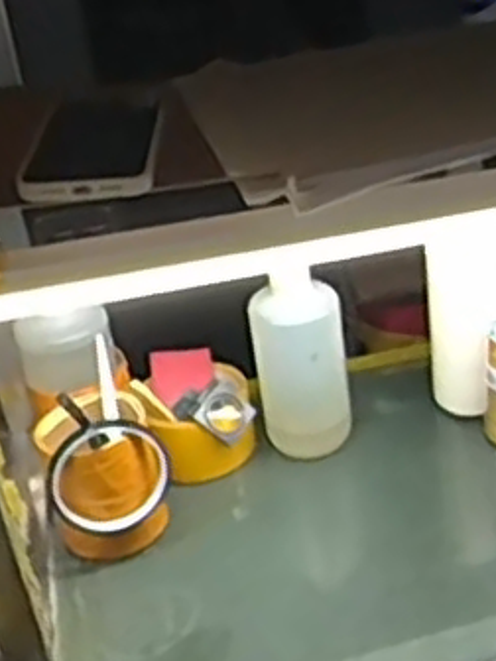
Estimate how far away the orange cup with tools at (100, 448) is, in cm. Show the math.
Edges: (103, 334), (103, 562)
Real span ≈ 17.3 cm
Span in pixels = 562 - 334 = 228 px
Focal length ≈ 1120 px
Distance = focal length * real span / span in pixels = 1120 * 17.3 / 228 = 85.0 cm
